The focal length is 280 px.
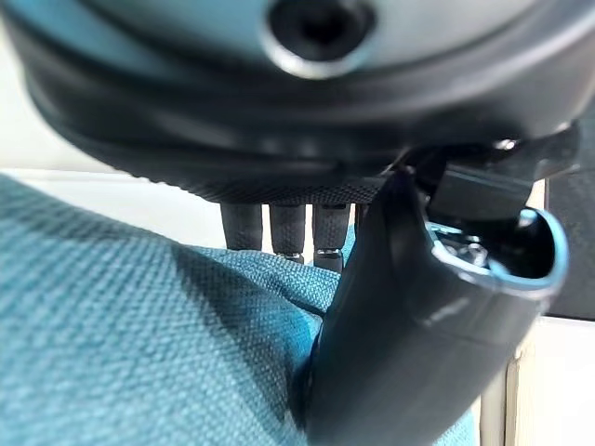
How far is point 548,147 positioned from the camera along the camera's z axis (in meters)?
0.06

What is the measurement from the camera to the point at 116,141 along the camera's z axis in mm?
62

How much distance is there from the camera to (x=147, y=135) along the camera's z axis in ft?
0.20

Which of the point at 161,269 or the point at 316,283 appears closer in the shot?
the point at 161,269

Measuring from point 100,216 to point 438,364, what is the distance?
0.08m

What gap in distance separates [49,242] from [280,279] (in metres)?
0.07

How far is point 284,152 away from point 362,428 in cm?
7.9

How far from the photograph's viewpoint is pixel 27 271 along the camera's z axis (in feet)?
0.16

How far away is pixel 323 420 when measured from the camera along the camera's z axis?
0.09 metres

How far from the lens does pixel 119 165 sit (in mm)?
68

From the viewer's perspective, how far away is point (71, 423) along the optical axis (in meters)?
0.04

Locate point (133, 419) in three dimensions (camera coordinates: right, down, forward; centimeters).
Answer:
(-3.3, 3.4, 5.1)

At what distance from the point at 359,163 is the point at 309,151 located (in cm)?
1.3

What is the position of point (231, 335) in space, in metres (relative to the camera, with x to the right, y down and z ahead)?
(-0.021, 0.027, 0.073)

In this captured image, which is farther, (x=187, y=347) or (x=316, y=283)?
(x=316, y=283)

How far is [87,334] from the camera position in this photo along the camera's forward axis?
5.0cm

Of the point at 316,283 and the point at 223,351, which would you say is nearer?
the point at 223,351
